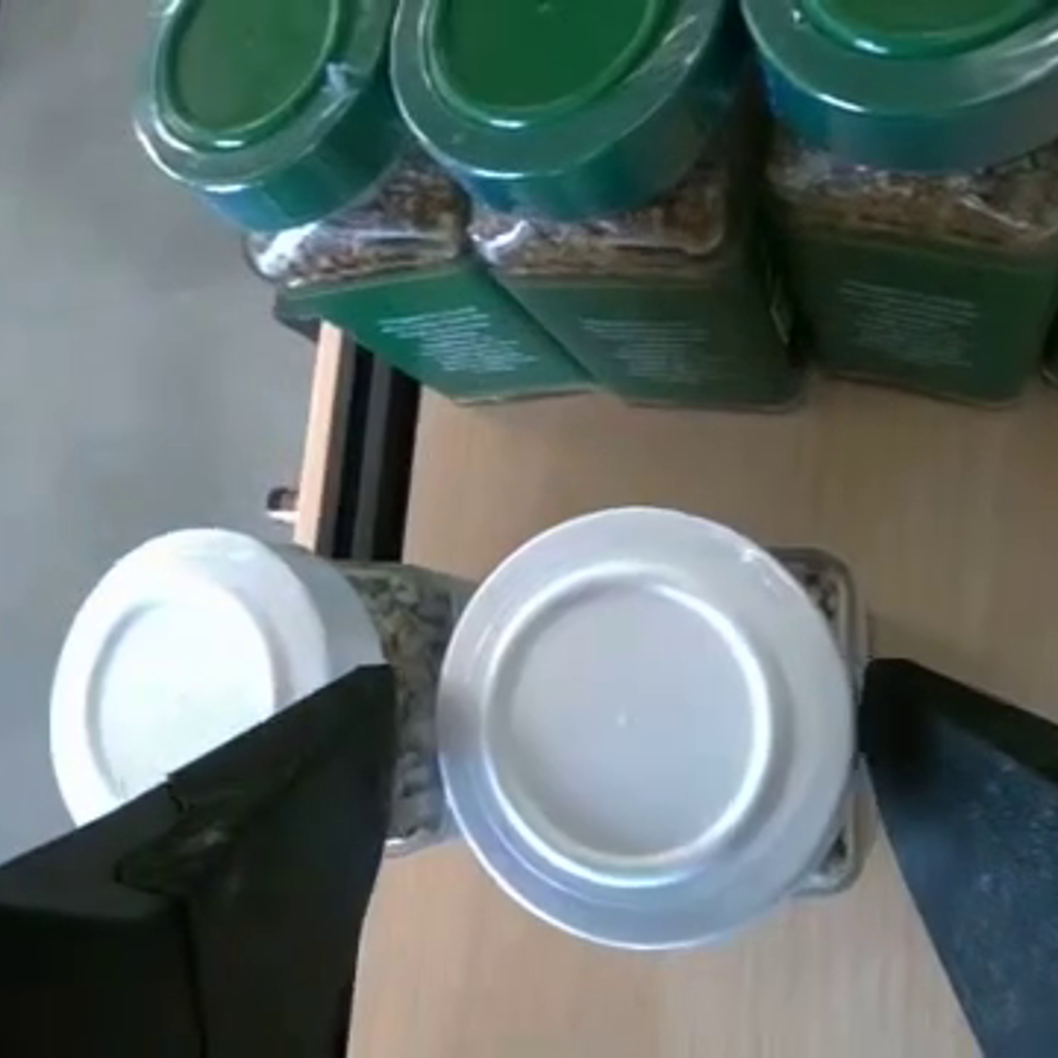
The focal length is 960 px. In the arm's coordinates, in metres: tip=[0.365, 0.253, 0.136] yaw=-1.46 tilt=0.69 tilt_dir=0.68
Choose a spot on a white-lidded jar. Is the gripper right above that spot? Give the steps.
White-lidded jar: pixel (639, 721)
Where the gripper would land: (637, 703)
Offset right in the image: about 0.005 m
Offset up in the image: about -0.003 m
Image right, in the arm's axes = (cos(yaw), sin(yaw)) = (cos(-1.46), sin(-1.46)) = (0.111, -0.994)
Image up, in the arm's axes = (-sin(yaw), cos(yaw)) = (0.994, 0.111)
Move = offset right * image right + offset up * image up = 0.005 * (0.111, -0.994) + (-0.003) * (0.994, 0.111) = (-0.002, -0.005) m
New position = tip + move = (0.365, 0.253) + (-0.002, -0.005) = (0.363, 0.248) m
Distance to move = sqrt((-0.002)^2 + (-0.005)^2) = 0.005 m
Lined up (within 0.02 m)? 0.005 < 0.02, so yes
